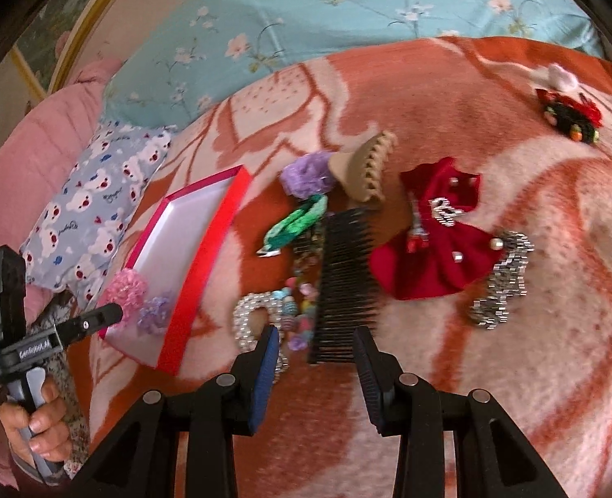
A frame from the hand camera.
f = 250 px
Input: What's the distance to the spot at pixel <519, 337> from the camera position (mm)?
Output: 91
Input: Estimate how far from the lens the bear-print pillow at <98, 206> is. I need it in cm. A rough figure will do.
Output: 45
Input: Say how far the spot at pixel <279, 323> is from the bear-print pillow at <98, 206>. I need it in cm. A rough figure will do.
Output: 56
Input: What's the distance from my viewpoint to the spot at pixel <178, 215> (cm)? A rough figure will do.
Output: 41
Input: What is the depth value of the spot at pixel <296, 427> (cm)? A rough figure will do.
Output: 12
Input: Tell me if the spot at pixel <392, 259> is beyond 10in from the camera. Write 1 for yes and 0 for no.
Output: 0
